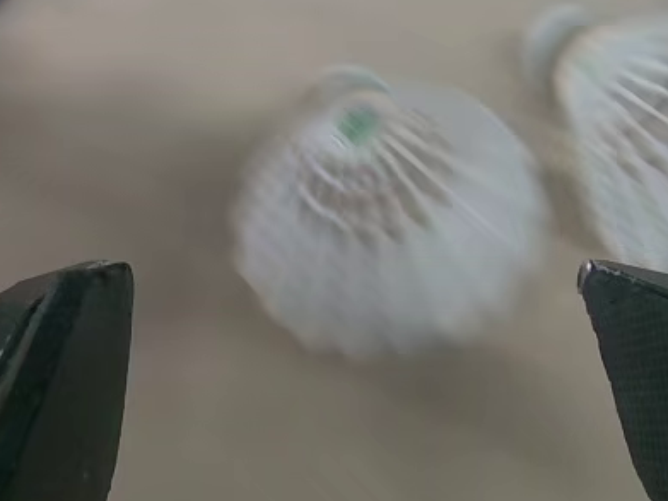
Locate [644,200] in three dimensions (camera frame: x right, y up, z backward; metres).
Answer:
(0.080, 0.013, -0.178)

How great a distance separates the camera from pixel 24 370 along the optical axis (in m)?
0.063

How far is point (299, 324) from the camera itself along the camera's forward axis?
16.1 centimetres

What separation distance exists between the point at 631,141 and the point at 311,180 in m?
0.090

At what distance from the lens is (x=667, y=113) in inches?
7.65

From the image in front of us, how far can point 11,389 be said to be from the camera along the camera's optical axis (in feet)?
0.200

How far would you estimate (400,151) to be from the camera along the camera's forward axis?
194 millimetres

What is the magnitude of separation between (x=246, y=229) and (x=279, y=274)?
0.060ft

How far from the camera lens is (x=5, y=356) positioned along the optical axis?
0.209 feet

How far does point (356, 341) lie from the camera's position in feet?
0.513

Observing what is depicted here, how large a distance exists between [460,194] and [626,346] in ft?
0.308

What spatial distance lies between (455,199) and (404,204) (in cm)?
1.4

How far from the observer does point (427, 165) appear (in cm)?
19.0

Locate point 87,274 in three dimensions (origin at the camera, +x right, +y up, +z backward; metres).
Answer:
(-0.031, -0.003, -0.083)

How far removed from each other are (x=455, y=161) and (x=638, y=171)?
48mm

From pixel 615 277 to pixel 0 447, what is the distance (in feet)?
0.261

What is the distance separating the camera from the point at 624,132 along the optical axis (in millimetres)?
192

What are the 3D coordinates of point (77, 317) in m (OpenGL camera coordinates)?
(-0.029, -0.007, -0.074)
